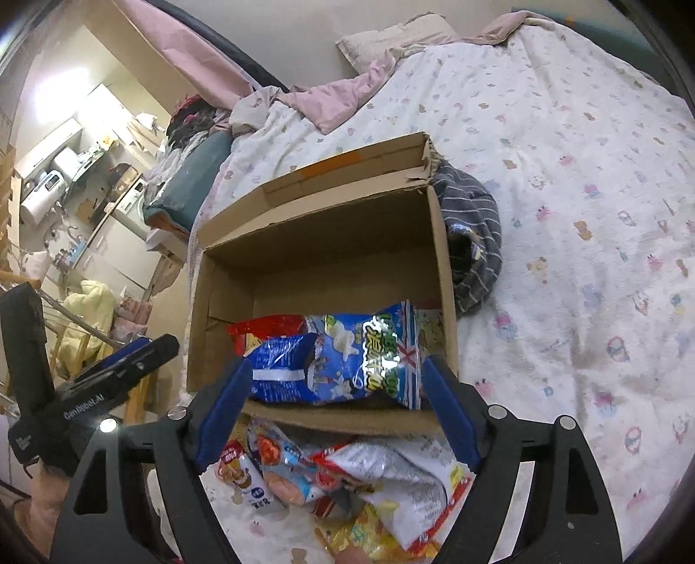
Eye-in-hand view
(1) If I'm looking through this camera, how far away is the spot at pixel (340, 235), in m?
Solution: 0.273 meters
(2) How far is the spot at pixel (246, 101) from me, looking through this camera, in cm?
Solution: 74.1 centimeters
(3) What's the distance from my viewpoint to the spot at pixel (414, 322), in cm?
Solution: 24.6 centimeters
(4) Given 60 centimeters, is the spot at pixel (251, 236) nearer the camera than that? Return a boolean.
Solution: True
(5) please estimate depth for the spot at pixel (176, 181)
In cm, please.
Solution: 53.3 centimeters
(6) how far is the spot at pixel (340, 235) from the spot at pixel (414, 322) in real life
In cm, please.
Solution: 11.5 centimeters
